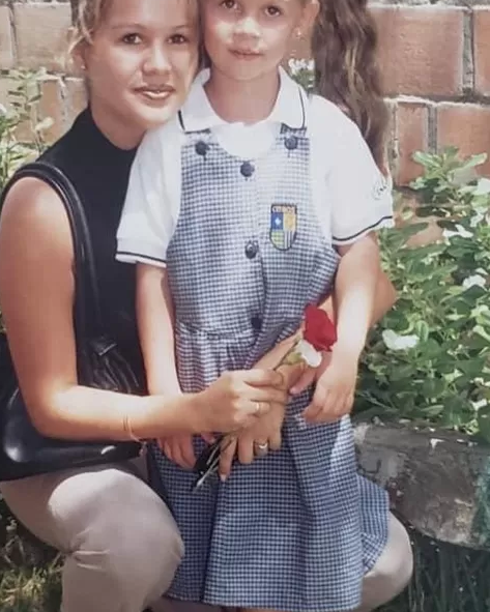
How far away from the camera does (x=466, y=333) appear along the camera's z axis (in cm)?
234

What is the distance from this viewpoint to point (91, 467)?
2017 millimetres

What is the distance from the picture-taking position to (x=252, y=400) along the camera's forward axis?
5.84 feet

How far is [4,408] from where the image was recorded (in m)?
2.04

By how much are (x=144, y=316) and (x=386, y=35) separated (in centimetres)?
108

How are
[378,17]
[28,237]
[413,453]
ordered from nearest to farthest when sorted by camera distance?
[28,237], [413,453], [378,17]

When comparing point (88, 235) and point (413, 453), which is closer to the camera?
point (88, 235)

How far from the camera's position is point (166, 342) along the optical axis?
1869mm

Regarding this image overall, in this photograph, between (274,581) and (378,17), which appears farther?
(378,17)

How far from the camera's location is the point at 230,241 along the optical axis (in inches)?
73.0

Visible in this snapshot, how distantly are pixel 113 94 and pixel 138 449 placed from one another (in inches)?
21.5

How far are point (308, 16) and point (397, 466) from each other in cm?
79

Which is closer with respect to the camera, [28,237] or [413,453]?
[28,237]

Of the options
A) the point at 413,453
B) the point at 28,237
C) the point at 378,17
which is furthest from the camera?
the point at 378,17

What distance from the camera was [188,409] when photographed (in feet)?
5.91

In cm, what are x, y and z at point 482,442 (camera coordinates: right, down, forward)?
(39, 23, 222)

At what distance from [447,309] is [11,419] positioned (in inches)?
31.4

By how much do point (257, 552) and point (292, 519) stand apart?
2.7 inches

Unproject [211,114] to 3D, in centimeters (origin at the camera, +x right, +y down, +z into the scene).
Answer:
(-5, -27, 187)

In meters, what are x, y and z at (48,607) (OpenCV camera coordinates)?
(-0.35, 0.54, 2.40)

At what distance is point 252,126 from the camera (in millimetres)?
1874

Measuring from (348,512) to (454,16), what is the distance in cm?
111

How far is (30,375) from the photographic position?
6.22ft
